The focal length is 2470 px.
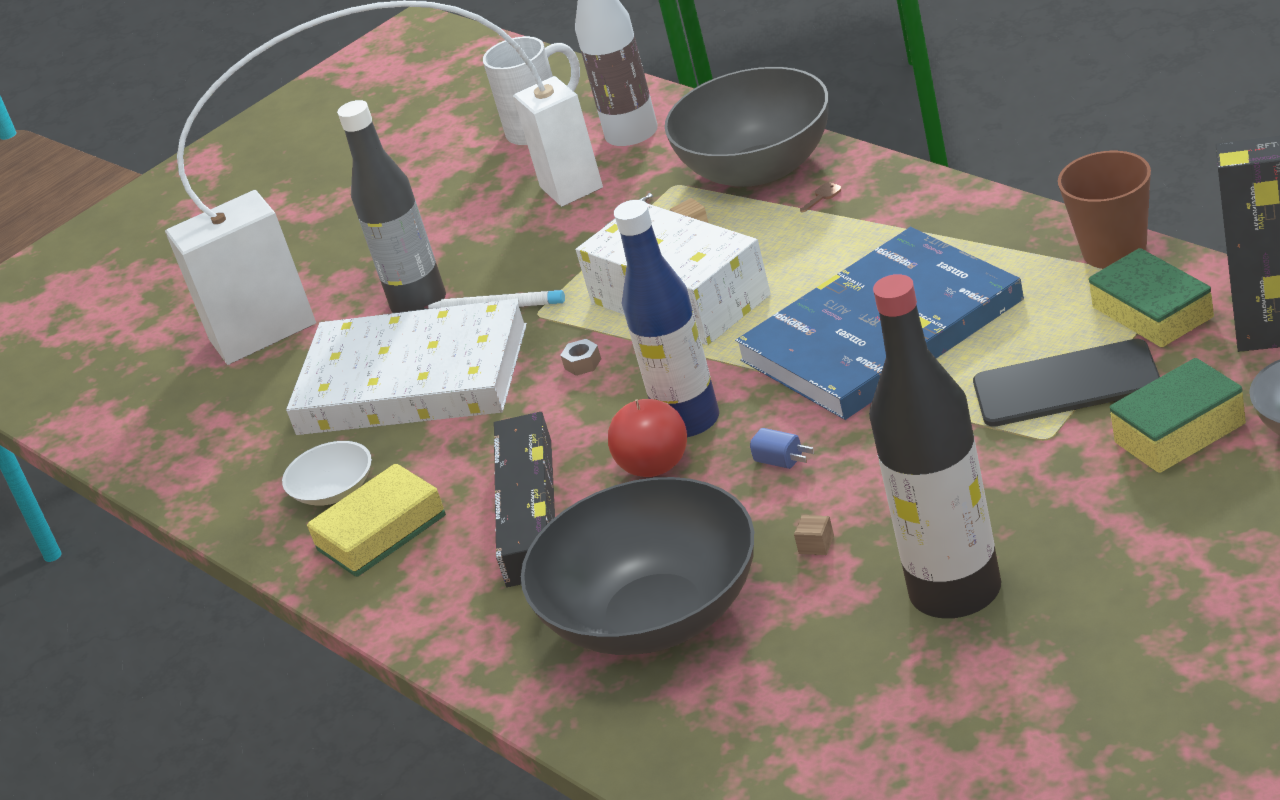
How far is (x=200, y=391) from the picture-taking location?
2505mm

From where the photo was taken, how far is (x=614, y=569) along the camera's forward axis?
2.11 m

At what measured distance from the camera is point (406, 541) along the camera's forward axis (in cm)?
222.4

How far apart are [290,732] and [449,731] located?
0.24 metres

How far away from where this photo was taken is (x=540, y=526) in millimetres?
2140

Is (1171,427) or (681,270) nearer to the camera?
(1171,427)

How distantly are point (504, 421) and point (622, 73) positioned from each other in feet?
1.76

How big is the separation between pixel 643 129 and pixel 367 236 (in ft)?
1.23

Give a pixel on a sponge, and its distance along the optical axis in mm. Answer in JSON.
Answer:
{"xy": [376, 519], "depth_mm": 2209}

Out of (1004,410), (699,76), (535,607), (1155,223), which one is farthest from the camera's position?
(699,76)

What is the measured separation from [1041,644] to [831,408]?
37.7cm

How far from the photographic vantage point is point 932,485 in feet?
6.24

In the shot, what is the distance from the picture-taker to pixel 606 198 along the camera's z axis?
2.62 m

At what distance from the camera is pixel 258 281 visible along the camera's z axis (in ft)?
8.21

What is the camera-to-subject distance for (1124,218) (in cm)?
226.7

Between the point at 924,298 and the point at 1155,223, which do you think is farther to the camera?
the point at 1155,223

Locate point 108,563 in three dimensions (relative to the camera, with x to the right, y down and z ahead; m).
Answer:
(-0.822, 0.253, 3.824)

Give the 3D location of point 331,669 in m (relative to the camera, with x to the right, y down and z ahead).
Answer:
(-0.436, 0.381, 3.499)

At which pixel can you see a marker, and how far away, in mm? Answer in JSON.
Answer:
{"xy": [522, 301], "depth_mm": 2481}
